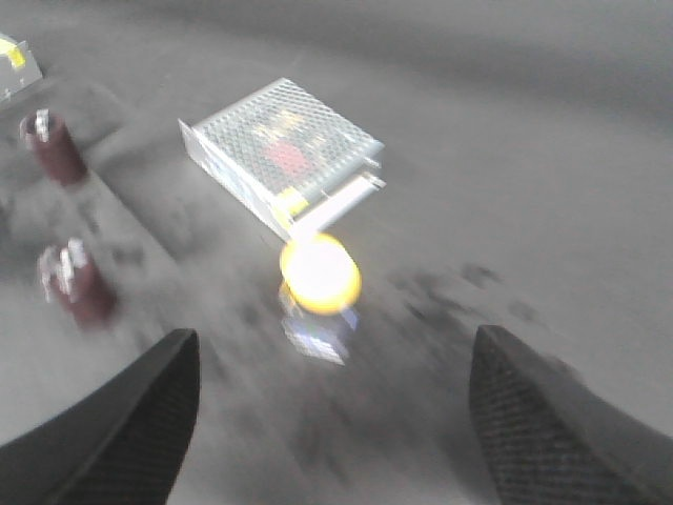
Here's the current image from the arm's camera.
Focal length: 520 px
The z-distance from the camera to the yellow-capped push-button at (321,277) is 281 millimeters.
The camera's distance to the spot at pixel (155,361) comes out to 99 millimeters.
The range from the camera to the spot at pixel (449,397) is 321 millimeters.
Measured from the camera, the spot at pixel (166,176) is 419 millimeters away.
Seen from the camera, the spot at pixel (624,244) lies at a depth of 395 millimeters.
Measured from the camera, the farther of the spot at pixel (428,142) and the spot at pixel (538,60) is the spot at pixel (538,60).
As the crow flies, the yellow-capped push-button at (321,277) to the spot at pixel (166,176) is 200 millimeters.
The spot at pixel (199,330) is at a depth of 341 millimeters.
